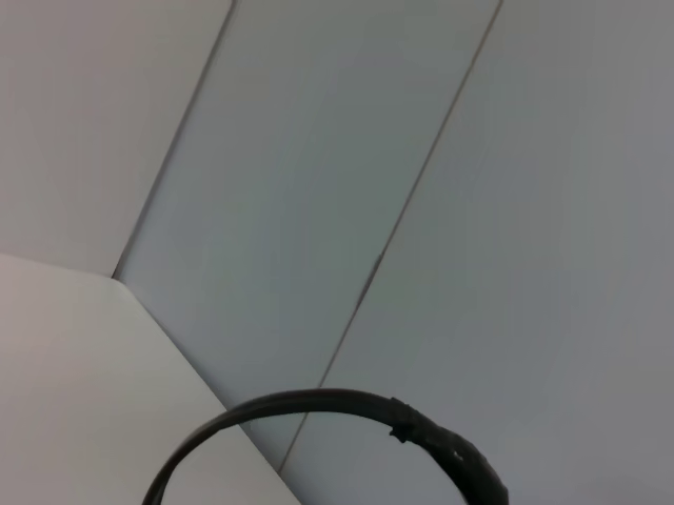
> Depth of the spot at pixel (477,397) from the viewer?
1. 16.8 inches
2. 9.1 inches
1
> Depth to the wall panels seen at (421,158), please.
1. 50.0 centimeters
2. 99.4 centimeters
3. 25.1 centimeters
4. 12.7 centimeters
1
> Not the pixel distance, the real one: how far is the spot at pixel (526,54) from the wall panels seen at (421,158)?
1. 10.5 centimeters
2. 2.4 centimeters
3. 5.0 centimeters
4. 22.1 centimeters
1
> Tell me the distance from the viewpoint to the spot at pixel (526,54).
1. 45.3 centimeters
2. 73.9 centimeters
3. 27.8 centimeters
1
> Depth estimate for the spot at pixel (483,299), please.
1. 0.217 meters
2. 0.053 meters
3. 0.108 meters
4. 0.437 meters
4
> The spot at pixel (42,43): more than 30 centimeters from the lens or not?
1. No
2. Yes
2
